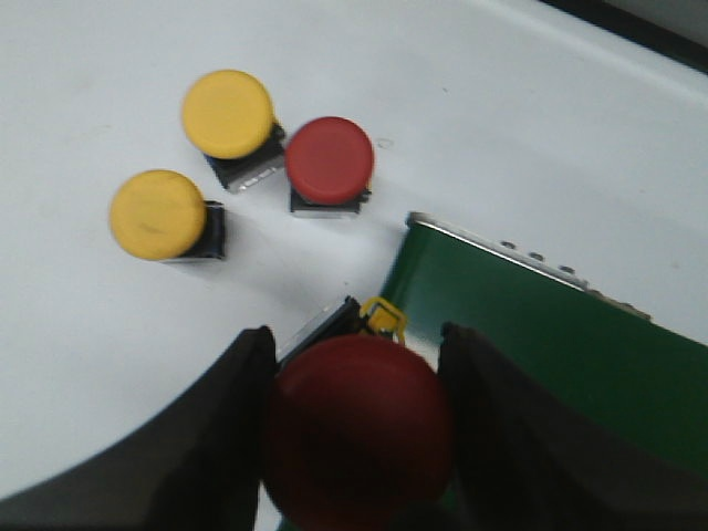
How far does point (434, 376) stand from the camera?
10.7 centimetres

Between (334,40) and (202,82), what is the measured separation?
0.368ft

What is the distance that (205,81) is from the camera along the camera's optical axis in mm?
228

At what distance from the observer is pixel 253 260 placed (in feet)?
0.962

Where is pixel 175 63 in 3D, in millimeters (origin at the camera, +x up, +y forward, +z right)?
(99, 306, -101)

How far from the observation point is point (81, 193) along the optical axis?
292 mm

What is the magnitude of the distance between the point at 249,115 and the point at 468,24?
164mm

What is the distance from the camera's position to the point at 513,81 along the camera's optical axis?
1.046 ft

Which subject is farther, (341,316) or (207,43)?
(207,43)

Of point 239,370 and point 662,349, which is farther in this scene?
point 662,349

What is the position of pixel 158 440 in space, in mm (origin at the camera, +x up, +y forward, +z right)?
(-28, 76, -27)

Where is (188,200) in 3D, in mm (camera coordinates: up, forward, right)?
(16, 222, -68)

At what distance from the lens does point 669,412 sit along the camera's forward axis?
23.2 cm

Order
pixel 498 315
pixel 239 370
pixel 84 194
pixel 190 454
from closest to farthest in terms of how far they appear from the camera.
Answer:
pixel 190 454, pixel 239 370, pixel 498 315, pixel 84 194

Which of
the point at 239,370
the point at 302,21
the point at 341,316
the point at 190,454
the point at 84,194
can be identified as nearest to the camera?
the point at 190,454

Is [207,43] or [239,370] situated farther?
[207,43]

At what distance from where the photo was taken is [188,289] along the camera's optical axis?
11.40 inches

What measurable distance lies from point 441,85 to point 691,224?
165 mm

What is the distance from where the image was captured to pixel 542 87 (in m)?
0.320

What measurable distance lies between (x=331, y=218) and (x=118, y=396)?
0.143 meters

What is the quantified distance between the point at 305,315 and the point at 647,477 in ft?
0.768

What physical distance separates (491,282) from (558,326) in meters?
0.034

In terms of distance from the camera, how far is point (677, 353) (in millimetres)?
235
